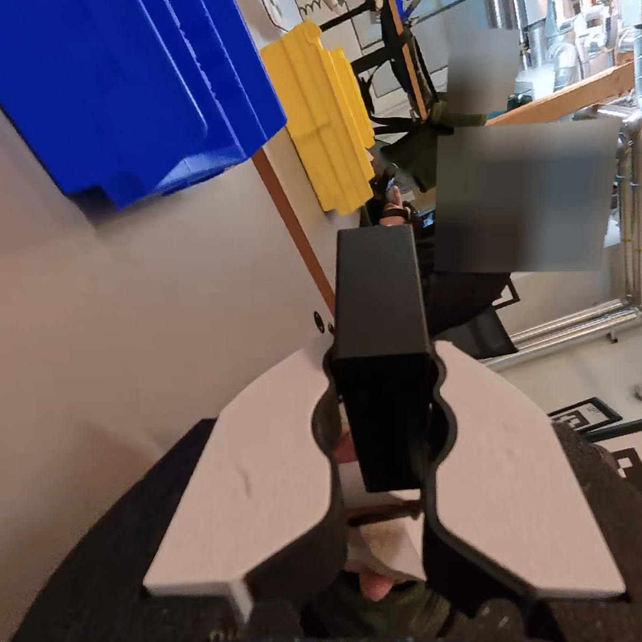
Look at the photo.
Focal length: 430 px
Looking through the camera, the yellow bin at 324,124 is about 81.5 cm away.
Measured in 3D, the distance from the yellow bin at 324,124 to the spot at 302,178 is 9.7 cm.
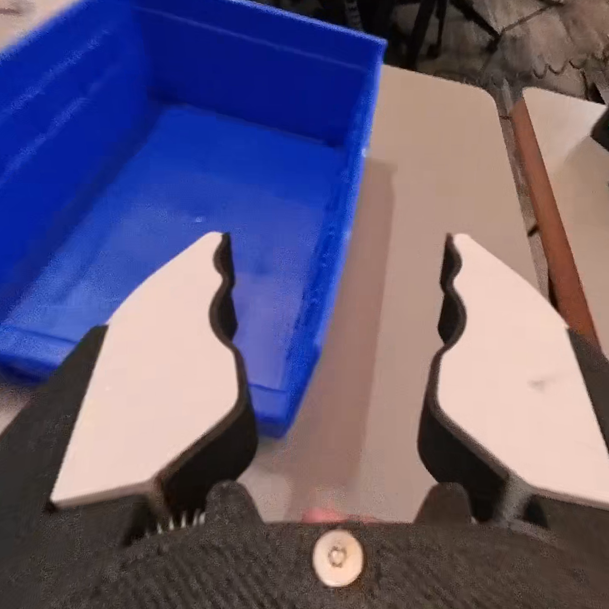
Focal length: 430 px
Looking through the camera, the blue bin at 243,62 is about 34.9 cm away.
Measured in 3D, the distance from the spot at 492,568 to the blue bin at 243,62 is 38.9 cm.
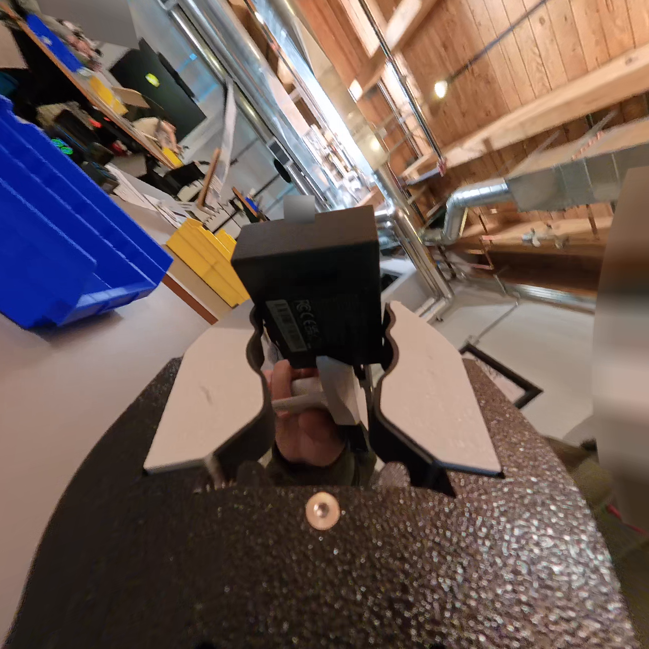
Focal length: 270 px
Looking through the camera, the grey table at 70,386 is about 26.3 cm away.
Measured in 3D, the distance from the black switch at 309,273 to the grey table at 70,386 is 29.9 cm.
